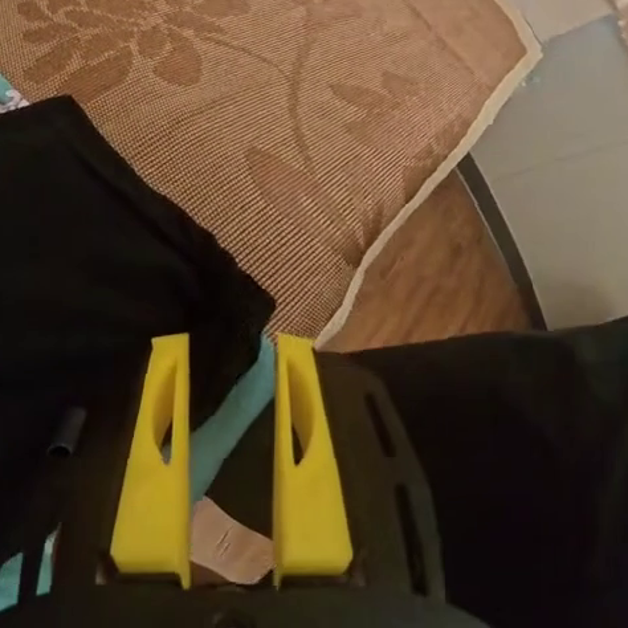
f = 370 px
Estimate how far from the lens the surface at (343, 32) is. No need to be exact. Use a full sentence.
The camera sees the surface at (343, 32) at a depth of 42 cm.
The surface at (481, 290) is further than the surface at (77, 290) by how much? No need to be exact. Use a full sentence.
Relative to the surface at (77, 290), the surface at (481, 290) is further back by 164 cm.
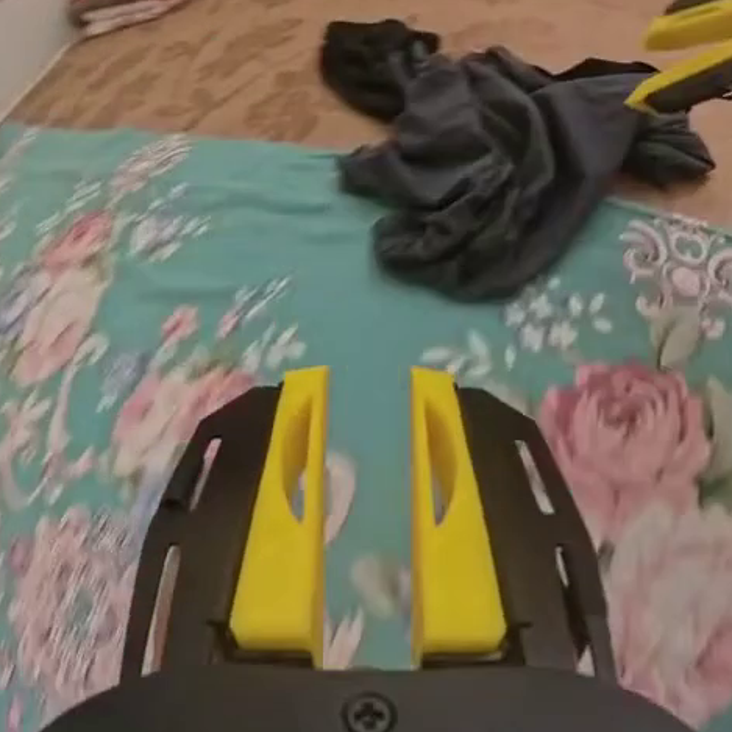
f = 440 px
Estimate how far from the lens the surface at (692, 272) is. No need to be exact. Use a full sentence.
The camera sees the surface at (692, 272) at a depth of 24 cm.
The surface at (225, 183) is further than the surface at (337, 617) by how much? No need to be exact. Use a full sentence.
Relative to the surface at (337, 617), the surface at (225, 183) is further back by 17 cm.
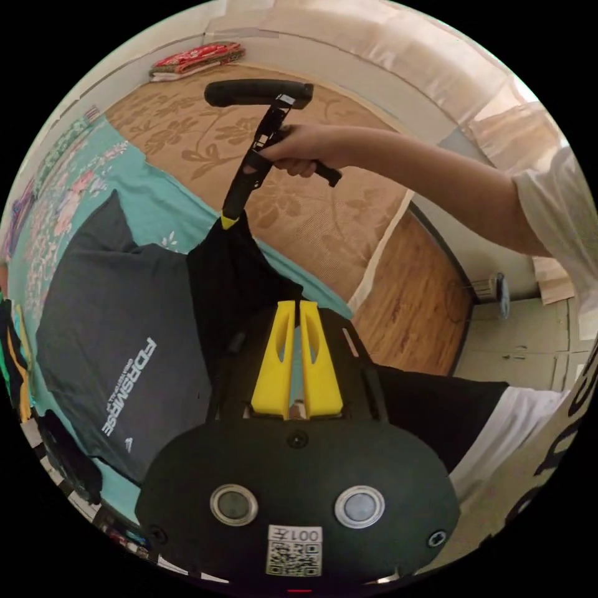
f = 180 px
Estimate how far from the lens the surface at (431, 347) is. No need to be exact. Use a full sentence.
The camera sees the surface at (431, 347) at a depth of 141 cm.
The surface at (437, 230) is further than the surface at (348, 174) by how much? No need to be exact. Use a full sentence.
Relative to the surface at (348, 174), the surface at (437, 230) is further back by 101 cm.
